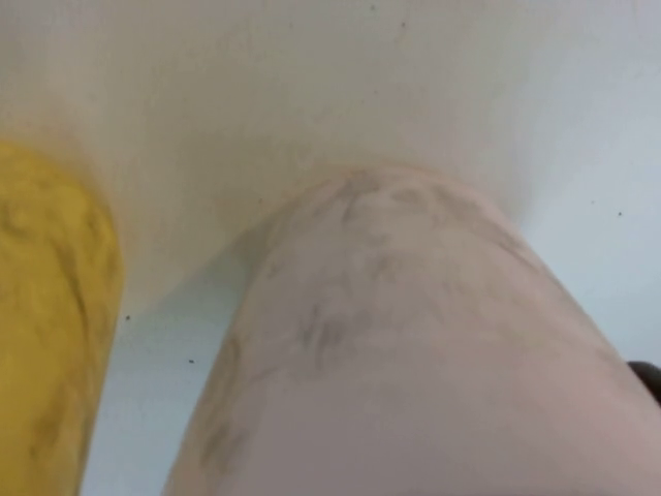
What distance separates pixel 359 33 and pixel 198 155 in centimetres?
4.7

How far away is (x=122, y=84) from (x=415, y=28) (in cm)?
6.6

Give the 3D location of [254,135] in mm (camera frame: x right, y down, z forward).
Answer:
(-17, -28, 146)

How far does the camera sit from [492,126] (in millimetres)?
149

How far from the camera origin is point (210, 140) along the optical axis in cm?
14.6

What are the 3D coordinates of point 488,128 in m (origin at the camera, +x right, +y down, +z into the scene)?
(0.038, -0.030, 0.149)

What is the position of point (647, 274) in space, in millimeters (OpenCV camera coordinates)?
(90, 5, 177)

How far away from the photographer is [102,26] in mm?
132

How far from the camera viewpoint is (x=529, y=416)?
0.237 ft

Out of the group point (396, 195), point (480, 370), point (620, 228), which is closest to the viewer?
point (480, 370)

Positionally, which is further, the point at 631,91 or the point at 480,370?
the point at 631,91

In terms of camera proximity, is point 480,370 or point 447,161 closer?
point 480,370

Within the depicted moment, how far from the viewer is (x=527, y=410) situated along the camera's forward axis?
0.239 feet

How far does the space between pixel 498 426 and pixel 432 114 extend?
3.59 inches

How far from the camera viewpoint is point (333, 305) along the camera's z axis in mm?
95

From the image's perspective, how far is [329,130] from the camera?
146 millimetres

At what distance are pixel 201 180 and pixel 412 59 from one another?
0.057m

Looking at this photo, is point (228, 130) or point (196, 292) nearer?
point (228, 130)

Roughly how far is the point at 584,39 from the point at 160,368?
142 millimetres

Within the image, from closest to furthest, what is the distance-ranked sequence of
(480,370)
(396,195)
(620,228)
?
1. (480,370)
2. (396,195)
3. (620,228)

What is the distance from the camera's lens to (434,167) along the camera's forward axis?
151 mm

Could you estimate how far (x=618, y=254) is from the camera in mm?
172

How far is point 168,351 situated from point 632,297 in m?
0.135
